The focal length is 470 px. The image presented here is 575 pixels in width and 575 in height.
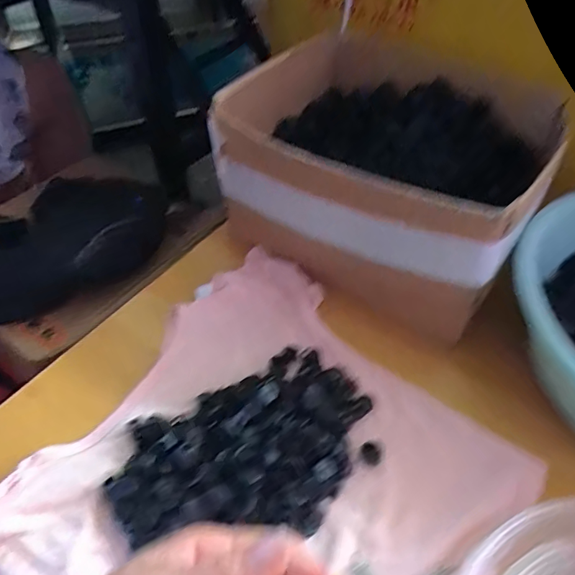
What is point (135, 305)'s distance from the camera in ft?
1.481

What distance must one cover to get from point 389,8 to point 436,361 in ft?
1.246

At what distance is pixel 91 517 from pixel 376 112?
45.6cm

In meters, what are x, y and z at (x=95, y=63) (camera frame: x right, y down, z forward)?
(-0.519, -0.608, 1.304)

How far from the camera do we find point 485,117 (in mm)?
457

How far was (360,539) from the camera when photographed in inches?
12.35

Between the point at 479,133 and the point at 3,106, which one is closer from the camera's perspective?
the point at 479,133

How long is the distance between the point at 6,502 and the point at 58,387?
4.20 inches

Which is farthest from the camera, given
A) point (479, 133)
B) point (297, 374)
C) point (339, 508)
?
point (479, 133)

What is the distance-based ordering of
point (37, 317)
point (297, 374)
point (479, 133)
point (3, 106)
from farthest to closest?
point (3, 106) → point (37, 317) → point (479, 133) → point (297, 374)

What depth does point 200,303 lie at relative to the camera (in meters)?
0.445

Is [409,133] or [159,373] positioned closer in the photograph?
[159,373]

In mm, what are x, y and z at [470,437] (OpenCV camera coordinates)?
(142, 117, 357)

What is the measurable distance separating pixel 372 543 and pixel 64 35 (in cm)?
136.0

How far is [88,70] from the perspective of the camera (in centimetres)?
131.8

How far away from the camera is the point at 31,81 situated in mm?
788

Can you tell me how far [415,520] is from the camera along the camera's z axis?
32.4 cm

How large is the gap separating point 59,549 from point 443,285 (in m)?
0.333

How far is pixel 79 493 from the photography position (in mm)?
332

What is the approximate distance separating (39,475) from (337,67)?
48.9 cm

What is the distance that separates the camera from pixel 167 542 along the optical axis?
0.213 m

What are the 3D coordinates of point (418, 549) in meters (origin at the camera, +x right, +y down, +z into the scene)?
(0.090, 0.179, 0.311)

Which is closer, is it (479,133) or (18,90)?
(479,133)
